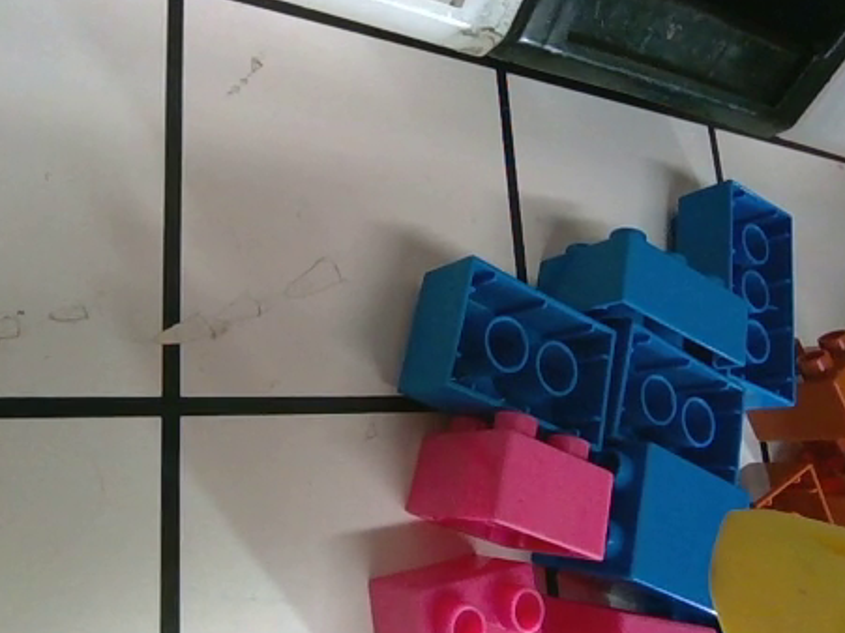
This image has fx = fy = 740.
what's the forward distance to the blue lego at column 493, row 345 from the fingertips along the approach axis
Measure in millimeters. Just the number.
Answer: 82
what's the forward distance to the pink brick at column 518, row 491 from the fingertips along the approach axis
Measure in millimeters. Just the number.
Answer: 47
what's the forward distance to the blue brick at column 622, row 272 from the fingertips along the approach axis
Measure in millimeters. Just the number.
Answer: 96
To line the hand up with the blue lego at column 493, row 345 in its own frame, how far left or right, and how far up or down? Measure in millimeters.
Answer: right 36, down 21
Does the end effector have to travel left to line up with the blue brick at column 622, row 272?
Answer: no
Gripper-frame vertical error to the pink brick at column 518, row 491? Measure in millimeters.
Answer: down 34
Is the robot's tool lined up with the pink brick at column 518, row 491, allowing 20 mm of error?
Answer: no
